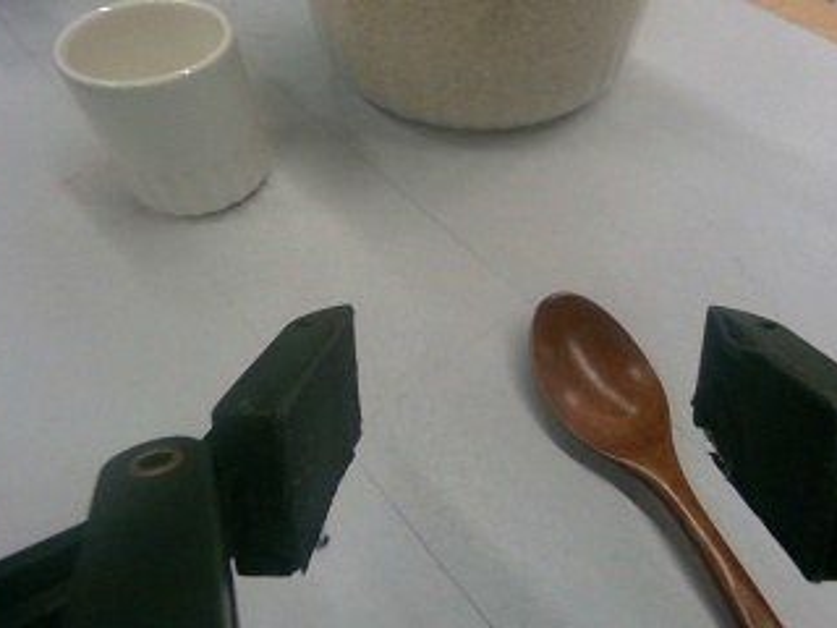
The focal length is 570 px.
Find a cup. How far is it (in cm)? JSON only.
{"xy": [150, 64], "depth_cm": 24.1}
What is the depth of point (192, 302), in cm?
22.8
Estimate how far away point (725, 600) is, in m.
0.166
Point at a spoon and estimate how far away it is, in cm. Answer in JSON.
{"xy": [602, 393], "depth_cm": 19.6}
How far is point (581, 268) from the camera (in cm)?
24.7
